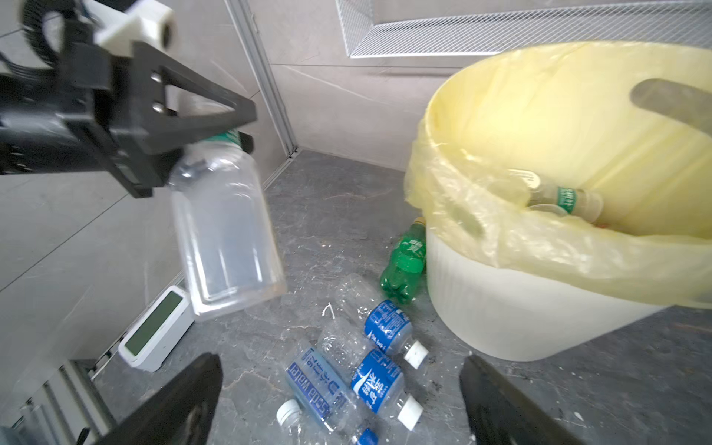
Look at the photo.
If this image were shown on a transparent display and viewed from its back, is the green label at 567,193 to the right or left of the green bottle at 399,277? Left.
A horizontal line sweeps up the photo from the bottom edge. Which of the green label at 567,193 or the green bottle at 399,277 does it touch first? The green bottle.
Which way in the image would the green label at 567,193 need to slide to cover the green bottle at 399,277, right or left? Left.
To crop the green bottle at 399,277 out of the photo while keeping the green label at 567,193, which edge should you trim from: bottom or top? Bottom.
